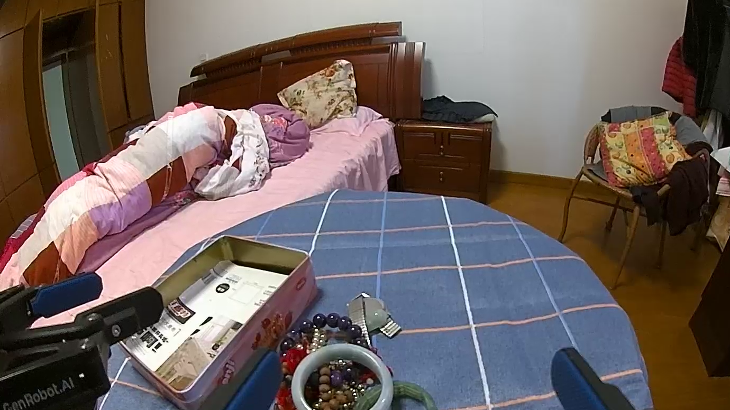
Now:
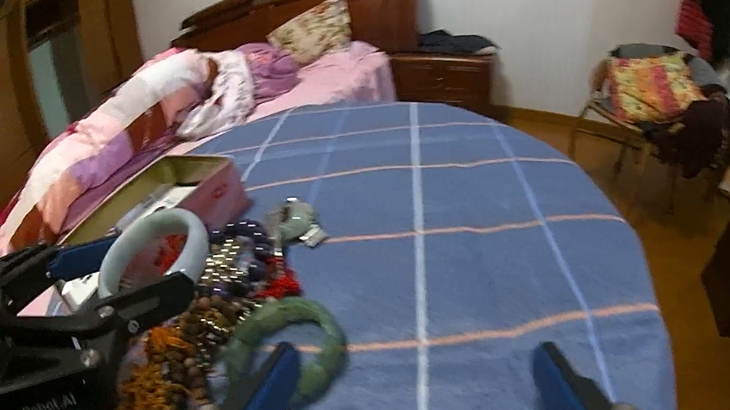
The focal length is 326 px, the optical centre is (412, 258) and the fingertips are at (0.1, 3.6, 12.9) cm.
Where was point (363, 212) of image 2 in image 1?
[425, 308]
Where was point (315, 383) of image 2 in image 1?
out of view
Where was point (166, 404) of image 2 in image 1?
out of view
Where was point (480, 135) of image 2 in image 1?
[505, 236]
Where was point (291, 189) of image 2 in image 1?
[356, 282]
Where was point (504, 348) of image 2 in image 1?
[542, 406]
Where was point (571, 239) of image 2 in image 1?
[580, 326]
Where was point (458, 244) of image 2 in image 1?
[502, 335]
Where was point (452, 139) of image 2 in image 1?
[483, 239]
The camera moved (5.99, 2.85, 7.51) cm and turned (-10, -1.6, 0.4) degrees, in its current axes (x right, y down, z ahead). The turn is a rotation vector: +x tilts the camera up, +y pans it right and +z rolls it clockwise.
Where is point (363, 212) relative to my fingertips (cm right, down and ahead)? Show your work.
Same point in image 1: (425, 308)
Lens distortion: small
Without the rotation = (425, 308) rotated by (10, 1.6, -0.4) degrees = (434, 251)
Shift in x = 434 - 363 = 71 px
Pixels from centre = 434 - 412 = 22 px
Depth = (focal length · move right - pixels from centre · move ahead) / shift = (326 · 5.99 - 22 · 7.51) / 71 = (1952.74 - 165.22) / 71 = 1787.52 / 71 = 25.2 cm
Right of the camera = (x - centre x) · depth / focal length = (363 - 412) · 25.2 / 326 = -3.8 cm
Down from the camera = (y - centre y) · depth / focal length = (212 - 258) · 25.2 / 326 = -3.6 cm
From the fingertips = (right, down, depth) - fingertips = (-3.8, -3.6, 25.2) - (0.1, 3.6, 12.9) = (-3.9, -7.2, 12.3) cm
If I closed now, would that point be between the fingertips? no
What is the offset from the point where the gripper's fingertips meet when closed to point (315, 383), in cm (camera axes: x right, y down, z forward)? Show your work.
Same point in image 1: out of view, so can't triangulate
Depth ≈ 14.1 cm
Right of the camera ≈ -4.6 cm
Down from the camera ≈ 5.9 cm
From the fingertips = (right, down, depth) - fingertips = (-4.6, 5.9, 14.1) - (0.1, 3.6, 12.9) = (-4.7, 2.3, 1.2) cm
If I closed now, would that point be between the fingertips? no
